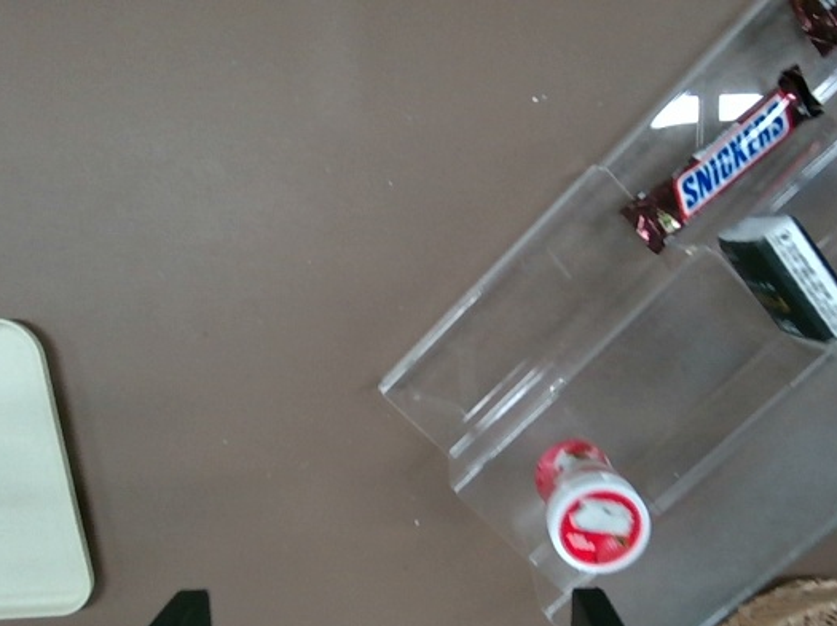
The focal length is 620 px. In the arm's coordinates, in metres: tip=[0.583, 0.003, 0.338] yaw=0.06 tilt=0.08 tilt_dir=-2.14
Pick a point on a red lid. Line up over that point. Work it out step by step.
Red lid: pixel (598, 521)
Spot straight below the gripper: (442, 367)
Error right in the image ≈ 0.091 m
Error up in the image ≈ -0.060 m
Image right, in the arm's axes = (cos(yaw), sin(yaw)) = (cos(0.06), sin(0.06)) = (0.998, 0.060)
Image up, in the arm's axes = (-sin(yaw), cos(yaw)) = (-0.060, 0.998)
Move = error right · image right + error up · image up = 0.091 · (0.998, 0.060) + (-0.060) · (-0.060, 0.998) = (0.094, -0.054) m
New position = tip + move = (0.583, 0.003) + (0.094, -0.054) = (0.677, -0.051) m
Distance to move = √(0.094² + (-0.054)²) = 0.108 m
Lined up before moving (within 0.02 m)? 0.108 ≥ 0.02, so no
